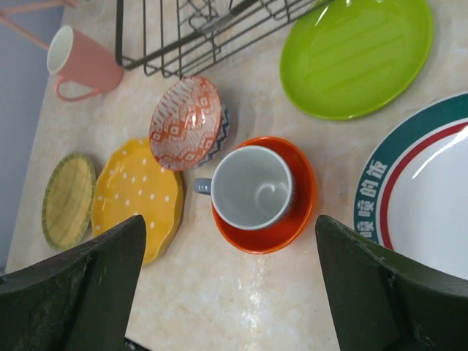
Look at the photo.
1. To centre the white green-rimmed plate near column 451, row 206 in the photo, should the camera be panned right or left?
right
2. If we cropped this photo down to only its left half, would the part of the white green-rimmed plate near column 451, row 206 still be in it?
no
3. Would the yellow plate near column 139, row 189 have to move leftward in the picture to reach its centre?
no
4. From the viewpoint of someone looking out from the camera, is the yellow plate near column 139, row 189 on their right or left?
left
